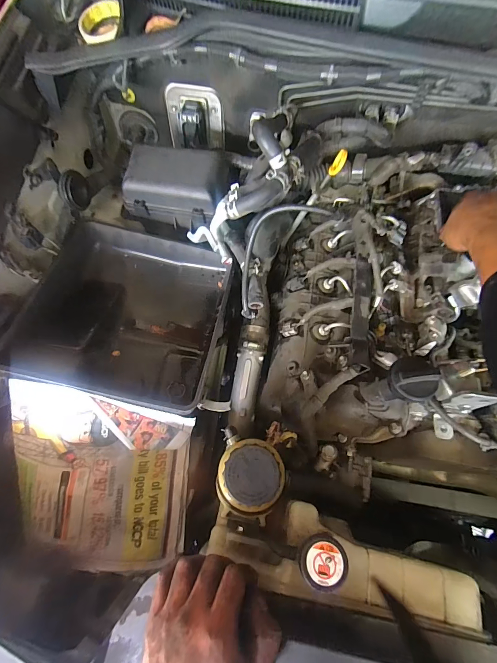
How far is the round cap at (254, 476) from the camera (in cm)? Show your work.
Endpoints: (250, 438), (250, 515)
True span ≈ 8.9 cm
Apparent span = 515 - 438 = 77 px
Focal length ≈ 330 px
Depth = focal length * true span / apparent span = 330 * 8.9 / 77 = 38.1 cm
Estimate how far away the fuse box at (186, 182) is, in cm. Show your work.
Endpoints: (122, 180), (236, 180)
True span ≈ 21.4 cm
Apparent span = 236 - 122 = 114 px
Depth = focal length * true span / apparent span = 330 * 21.4 / 114 = 61.9 cm
